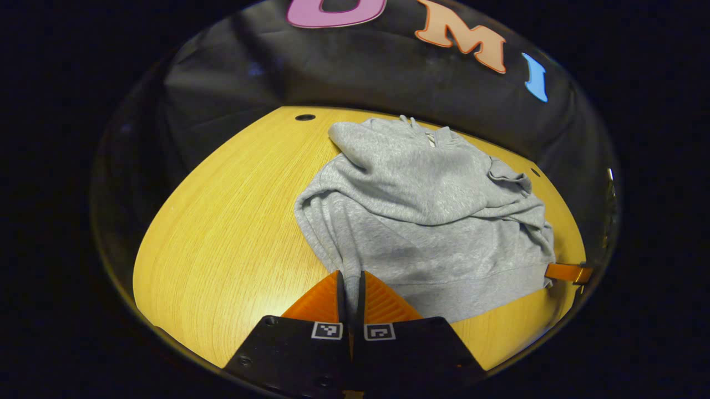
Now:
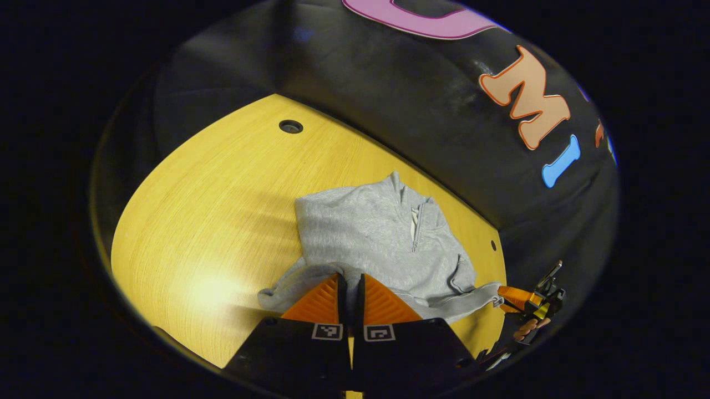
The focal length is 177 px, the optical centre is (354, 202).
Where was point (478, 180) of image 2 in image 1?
[477, 112]
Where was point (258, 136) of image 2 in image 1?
[286, 125]
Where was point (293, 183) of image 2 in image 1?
[324, 138]
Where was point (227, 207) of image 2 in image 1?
[276, 157]
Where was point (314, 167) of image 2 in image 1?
hidden
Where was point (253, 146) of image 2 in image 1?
[285, 129]
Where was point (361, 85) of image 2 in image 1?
[344, 72]
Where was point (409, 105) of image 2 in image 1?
[384, 73]
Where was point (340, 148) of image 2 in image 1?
[352, 119]
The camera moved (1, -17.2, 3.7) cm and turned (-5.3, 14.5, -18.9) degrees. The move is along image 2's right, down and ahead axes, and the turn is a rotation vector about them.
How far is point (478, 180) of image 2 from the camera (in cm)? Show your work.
Match in image 1: (477, 112)
Lens distortion: too large to triangulate
Depth by eye ≈ 44.5 cm
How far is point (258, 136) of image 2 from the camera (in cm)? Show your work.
Match in image 1: (286, 125)
Lens distortion: too large to triangulate
Depth by eye ≈ 28.7 cm
